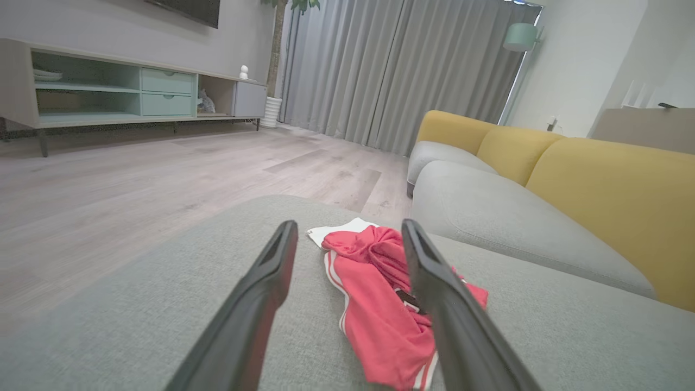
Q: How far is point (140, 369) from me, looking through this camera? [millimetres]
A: Somewhere near 177 mm.
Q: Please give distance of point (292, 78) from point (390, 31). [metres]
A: Looks like 1.420 m.
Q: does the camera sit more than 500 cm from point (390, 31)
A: no
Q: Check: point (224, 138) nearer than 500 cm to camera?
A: yes
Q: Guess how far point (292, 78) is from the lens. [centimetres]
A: Somewhere near 370.1 cm.
